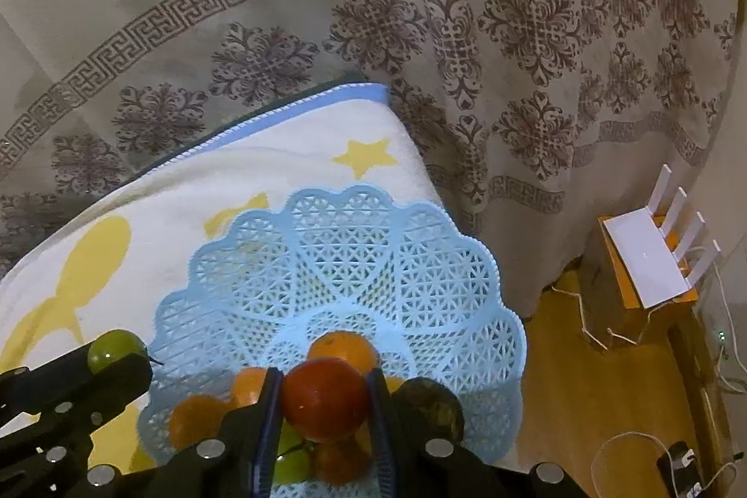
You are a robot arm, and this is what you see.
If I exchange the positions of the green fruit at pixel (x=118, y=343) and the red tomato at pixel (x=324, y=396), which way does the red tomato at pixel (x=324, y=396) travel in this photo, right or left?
left

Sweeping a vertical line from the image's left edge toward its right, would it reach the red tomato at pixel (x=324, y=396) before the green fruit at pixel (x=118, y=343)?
no

